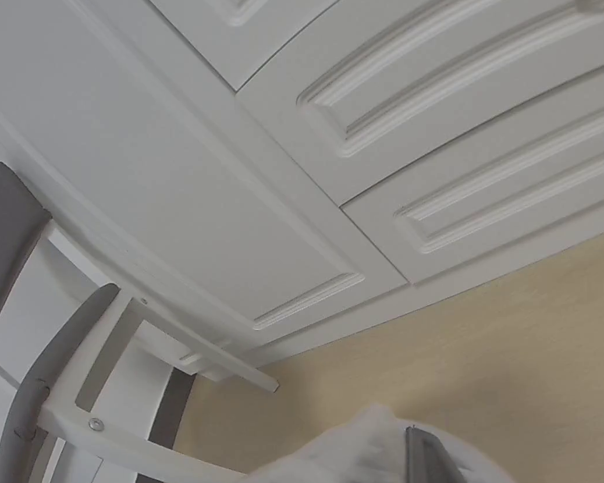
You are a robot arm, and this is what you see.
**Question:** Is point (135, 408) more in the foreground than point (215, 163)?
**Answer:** Nope

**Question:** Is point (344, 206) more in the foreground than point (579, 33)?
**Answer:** Nope

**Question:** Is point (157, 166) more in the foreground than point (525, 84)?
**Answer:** Nope

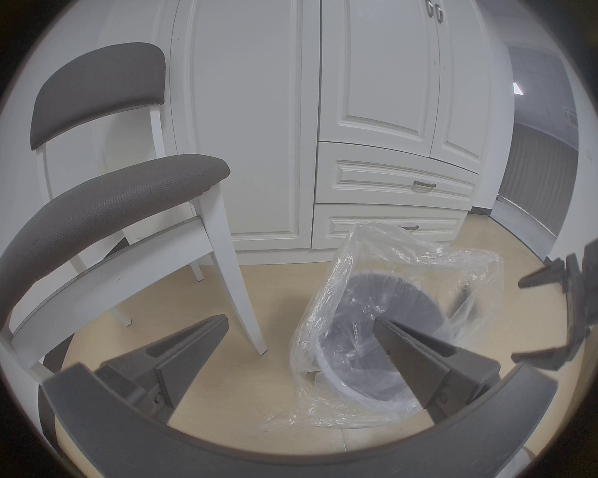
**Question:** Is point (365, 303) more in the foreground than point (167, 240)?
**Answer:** Nope

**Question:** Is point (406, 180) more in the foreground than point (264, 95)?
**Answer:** Nope

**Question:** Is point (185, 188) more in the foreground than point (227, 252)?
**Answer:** Yep

